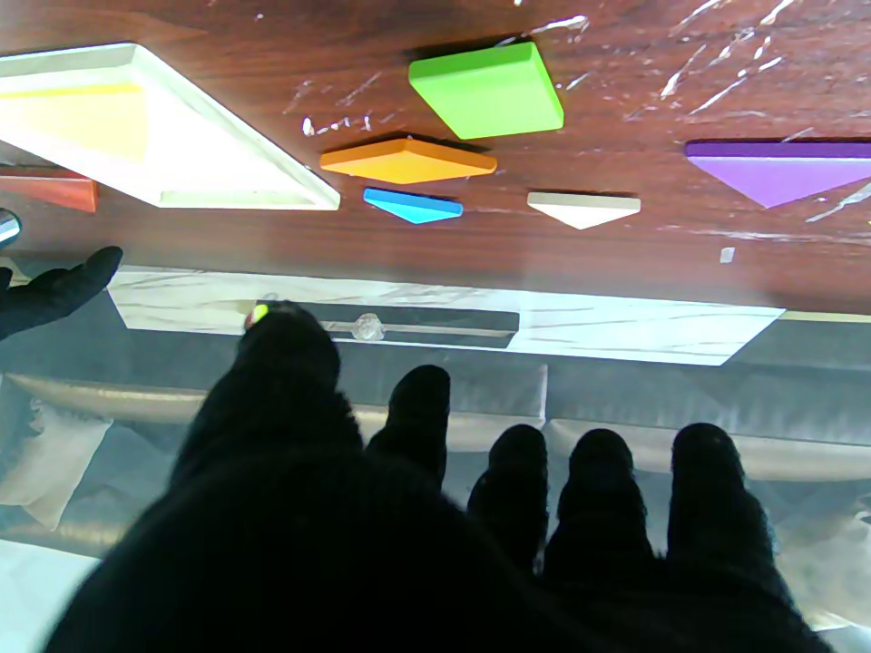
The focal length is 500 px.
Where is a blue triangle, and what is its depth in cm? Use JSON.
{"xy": [418, 209], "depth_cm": 33.0}
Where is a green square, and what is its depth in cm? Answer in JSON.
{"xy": [487, 89], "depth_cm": 18.6}
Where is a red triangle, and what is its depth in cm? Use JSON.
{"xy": [4, 175], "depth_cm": 33.9}
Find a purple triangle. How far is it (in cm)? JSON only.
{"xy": [778, 170], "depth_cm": 23.5}
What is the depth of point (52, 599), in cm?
71.6
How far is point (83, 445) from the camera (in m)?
0.755
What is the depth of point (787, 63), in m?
0.170
